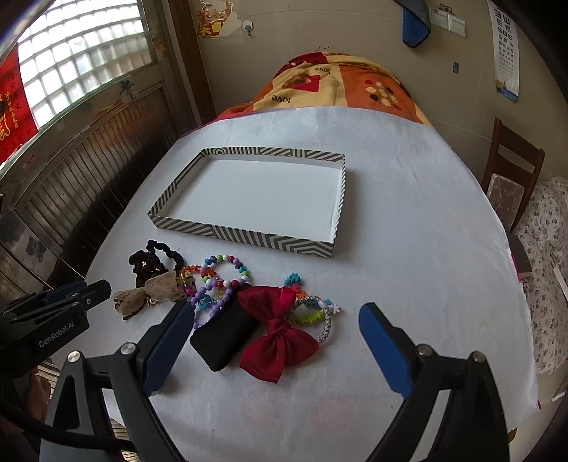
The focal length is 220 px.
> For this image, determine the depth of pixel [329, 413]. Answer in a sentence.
The camera sees pixel [329, 413] at a depth of 17.9 centimeters.
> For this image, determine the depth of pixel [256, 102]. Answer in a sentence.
The camera sees pixel [256, 102] at a depth of 58.6 centimeters.
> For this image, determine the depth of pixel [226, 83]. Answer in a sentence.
The camera sees pixel [226, 83] at a depth of 73.0 centimeters.
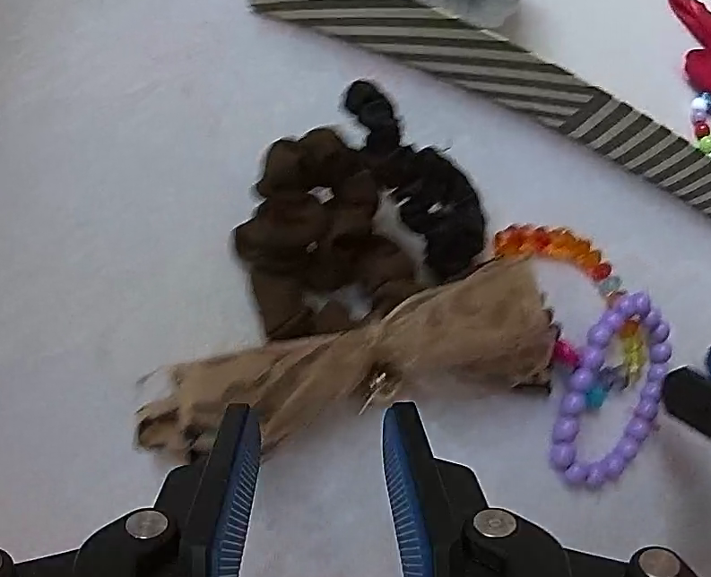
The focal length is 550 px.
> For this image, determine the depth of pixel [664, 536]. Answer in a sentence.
The camera sees pixel [664, 536] at a depth of 19.2 centimeters.
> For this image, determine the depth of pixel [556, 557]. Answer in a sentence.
The camera sees pixel [556, 557] at a depth of 7.0 centimeters.
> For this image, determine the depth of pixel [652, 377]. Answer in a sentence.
The camera sees pixel [652, 377] at a depth of 20.6 centimeters.
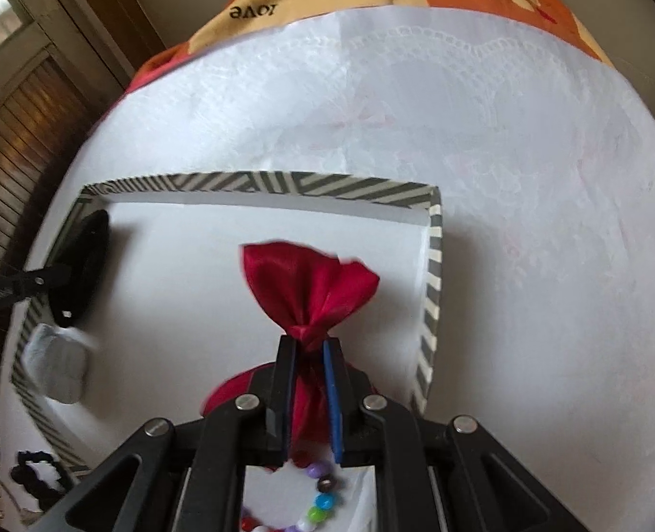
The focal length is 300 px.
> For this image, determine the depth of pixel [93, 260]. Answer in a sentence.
The camera sees pixel [93, 260] at a depth of 18.7 centimeters.
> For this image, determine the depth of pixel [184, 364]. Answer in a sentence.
The camera sees pixel [184, 364] at a depth of 16.0 centimeters.
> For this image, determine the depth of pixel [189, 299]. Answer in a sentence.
The camera sees pixel [189, 299] at a depth of 17.9 centimeters.
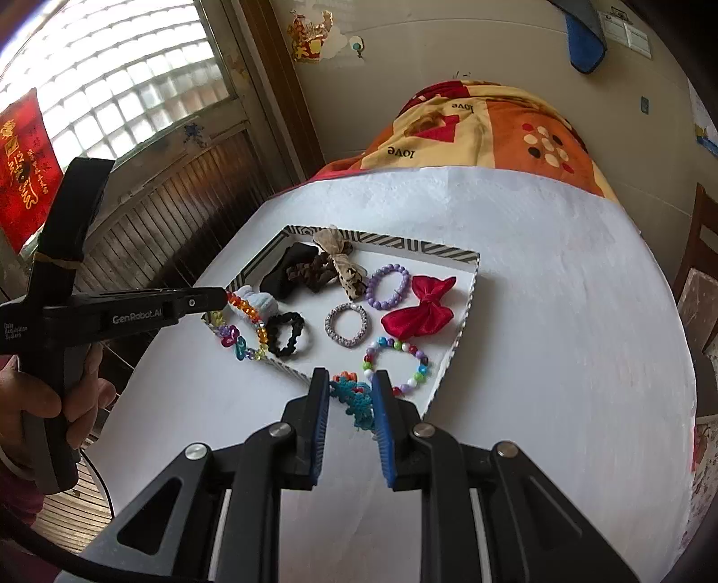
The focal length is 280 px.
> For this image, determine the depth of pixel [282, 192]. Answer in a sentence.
The camera sees pixel [282, 192] at a depth of 59.0 centimeters.
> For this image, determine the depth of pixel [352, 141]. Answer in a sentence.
The camera sees pixel [352, 141] at a depth of 76.9 centimeters.
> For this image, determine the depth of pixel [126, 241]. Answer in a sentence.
The camera sees pixel [126, 241] at a depth of 41.9 centimeters.
